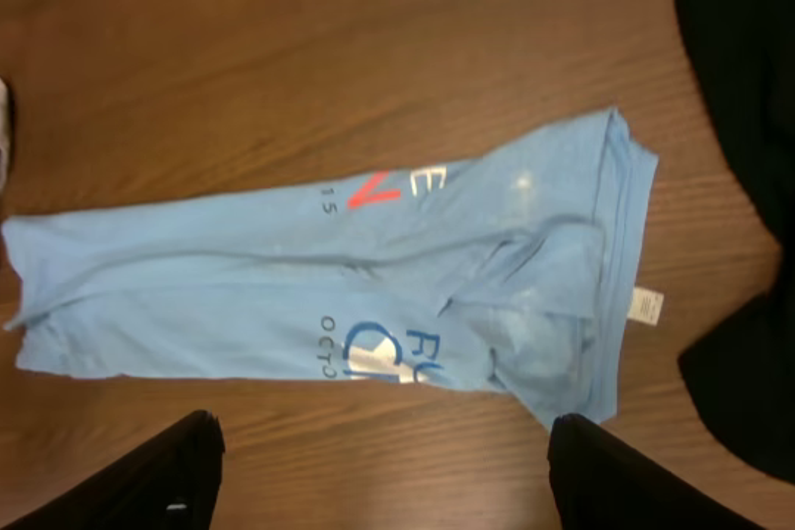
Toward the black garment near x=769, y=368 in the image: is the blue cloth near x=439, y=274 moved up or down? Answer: down
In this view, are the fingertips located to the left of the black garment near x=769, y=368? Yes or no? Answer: yes
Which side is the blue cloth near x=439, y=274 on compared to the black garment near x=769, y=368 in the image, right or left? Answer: left
